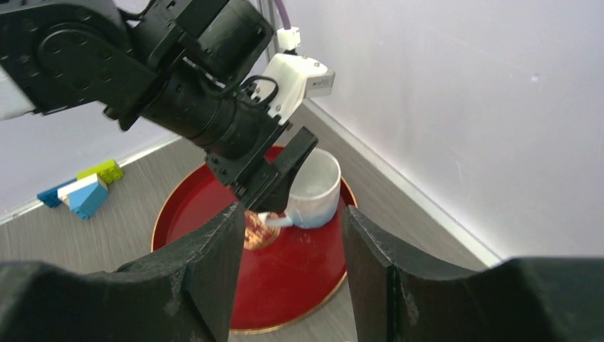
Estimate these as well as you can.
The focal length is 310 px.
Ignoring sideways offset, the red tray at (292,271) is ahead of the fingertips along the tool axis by 8.7 centimetres.
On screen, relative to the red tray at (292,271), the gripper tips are higher.
